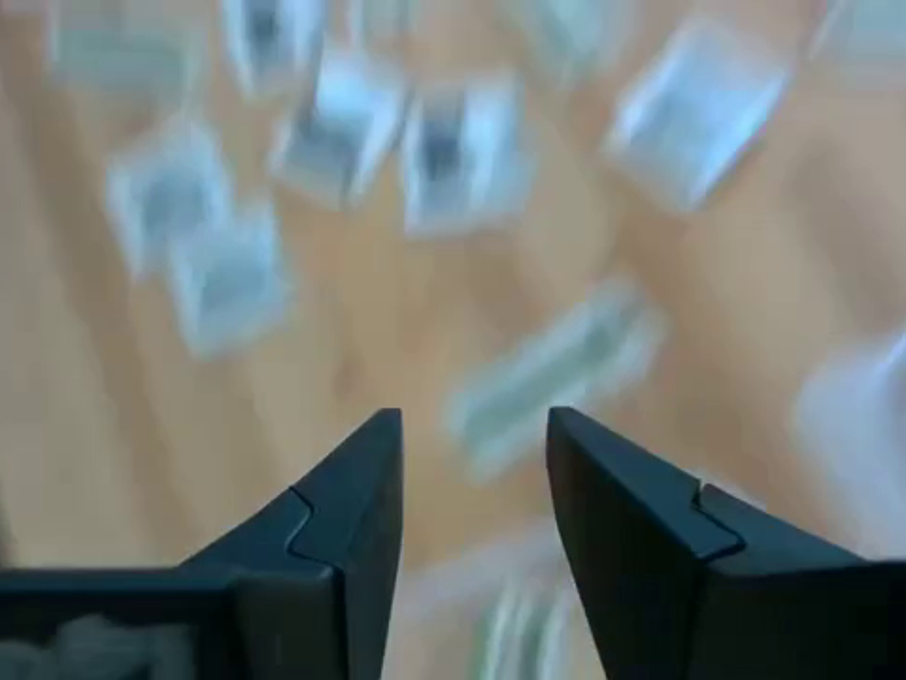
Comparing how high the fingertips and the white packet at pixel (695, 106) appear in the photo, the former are lower.
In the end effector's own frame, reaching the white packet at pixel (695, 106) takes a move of 103 millimetres to the right, 55 millimetres up and 186 millimetres forward.
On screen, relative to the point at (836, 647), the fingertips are higher.
